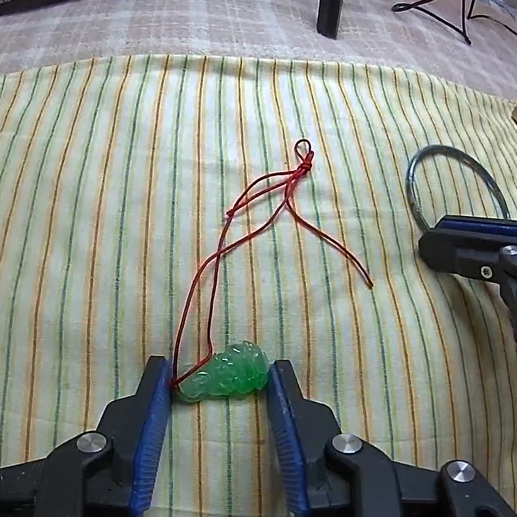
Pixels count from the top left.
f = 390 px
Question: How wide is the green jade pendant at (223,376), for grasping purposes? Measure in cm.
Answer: 1.5 centimeters.

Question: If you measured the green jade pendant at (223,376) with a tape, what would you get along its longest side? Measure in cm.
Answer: 2.7 centimeters.

